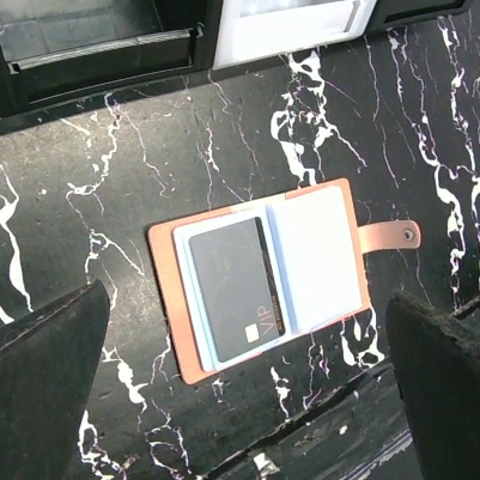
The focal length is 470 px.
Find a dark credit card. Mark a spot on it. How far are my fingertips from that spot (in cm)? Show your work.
Where the fingertips would meet: at (244, 295), depth: about 14.9 cm
Dark credit card: at (230, 255), depth: about 30.4 cm
Ahead = object depth - fingertip depth = 30.4 - 14.9 = 15.5 cm
Right of the fingertips: about -1.1 cm
Down from the fingertips: about -0.6 cm
Distance = sqrt(ahead^2 + right^2 + down^2) = sqrt(15.5^2 + (-1.1)^2 + (-0.6)^2) = 15.6 cm
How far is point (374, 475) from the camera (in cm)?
38.4
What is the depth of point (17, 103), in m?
0.227
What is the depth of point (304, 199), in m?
0.332
